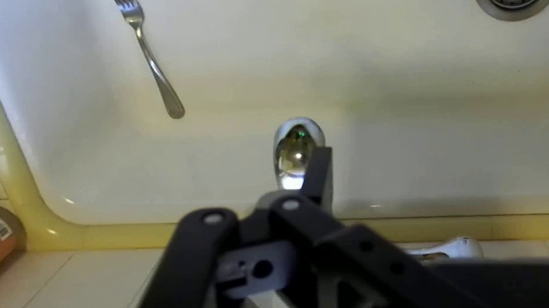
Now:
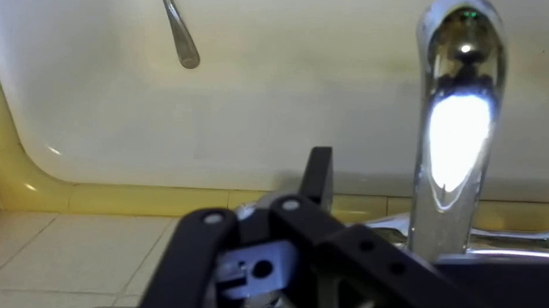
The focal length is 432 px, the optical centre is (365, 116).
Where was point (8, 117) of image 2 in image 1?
[30, 177]
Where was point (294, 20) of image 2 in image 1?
[259, 72]
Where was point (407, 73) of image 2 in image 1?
[360, 109]
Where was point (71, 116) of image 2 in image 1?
[80, 170]
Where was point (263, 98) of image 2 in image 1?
[240, 138]
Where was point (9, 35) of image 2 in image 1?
[26, 114]
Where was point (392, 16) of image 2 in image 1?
[341, 64]
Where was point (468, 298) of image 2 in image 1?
on the gripper
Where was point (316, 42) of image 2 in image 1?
[280, 89]
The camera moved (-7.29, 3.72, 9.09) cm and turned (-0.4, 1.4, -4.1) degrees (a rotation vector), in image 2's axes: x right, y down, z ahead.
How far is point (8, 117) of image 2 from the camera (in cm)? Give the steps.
Same point in image 1: (30, 177)
Lens distortion: small
With the camera's turn undone = (30, 177) rotated by (0.4, -1.4, 4.1) degrees = (10, 150)
Disparity in y = 150 - 117 = 33 px
Pixels from centre = 150 - 116 = 34 px
Depth = (focal length * move down - pixels from centre * move ahead) / disparity = (432 * 3.72 - 34 * 9.09) / 33 = (1607.04 - 309.06) / 33 = 1297.98 / 33 = 39.3 cm
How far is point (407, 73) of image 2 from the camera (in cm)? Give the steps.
Same point in image 1: (360, 109)
Lens distortion: small
With the camera's turn undone = (360, 109) rotated by (0.4, -1.4, 4.1) degrees = (350, 105)
Disparity in x = 350 - 407 = -57 px
Pixels from centre = 350 - 365 = -15 px
Depth = (focal length * move right - pixels from centre * move ahead) / disparity = (432 * (-7.29) - (-15) * 9.09) / (-57) = (-3149.28 - (-136.35)) / (-57) = -3012.93 / (-57) = 52.9 cm
